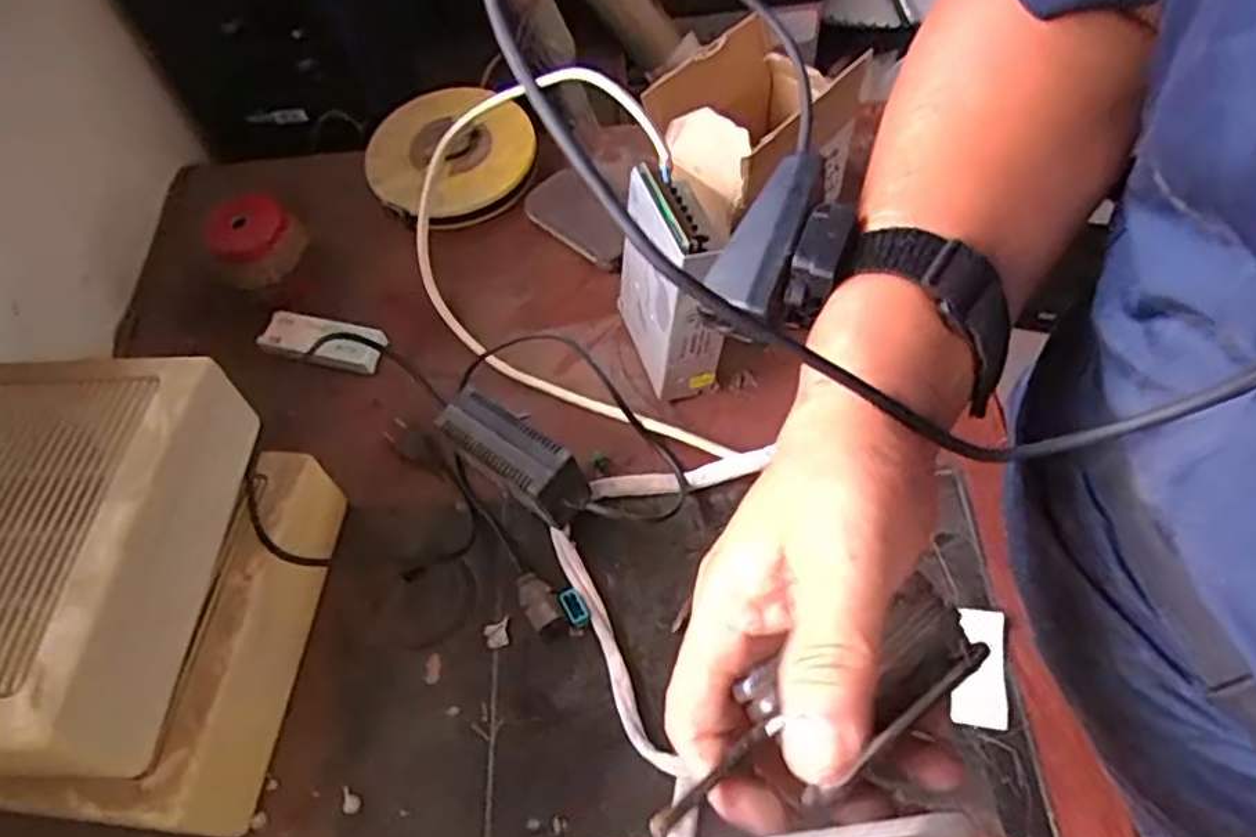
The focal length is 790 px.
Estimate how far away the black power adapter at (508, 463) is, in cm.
52.2
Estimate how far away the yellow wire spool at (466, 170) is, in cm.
69.3
